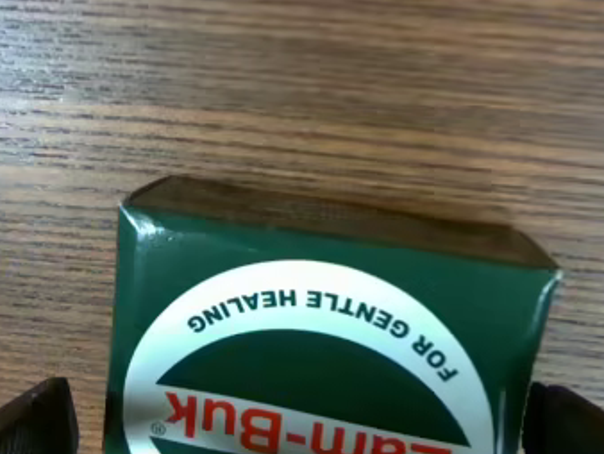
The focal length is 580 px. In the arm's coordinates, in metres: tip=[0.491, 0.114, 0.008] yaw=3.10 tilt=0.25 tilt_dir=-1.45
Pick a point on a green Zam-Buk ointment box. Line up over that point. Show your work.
Green Zam-Buk ointment box: at (329, 322)
Where the gripper would land: (313, 409)
Error right in the picture ≈ 0.003 m
Error up in the picture ≈ 0.019 m
Picture right, in the arm's axes = (cos(yaw), sin(yaw)) = (cos(3.10), sin(3.10)) = (-0.999, 0.042)
Picture up, in the arm's axes = (-sin(yaw), cos(yaw)) = (-0.042, -0.999)
Move = error right × picture right + error up × picture up = 0.003 × (-0.999, 0.042) + 0.019 × (-0.042, -0.999) = (-0.004, -0.019) m
New position = tip + move = (0.491, 0.114) + (-0.004, -0.019) = (0.487, 0.095) m
Length of the move = √((-0.004)² + (-0.019)²) = 0.019 m
Already lined up (within 0.02 m)? 0.019 < 0.02, so yes
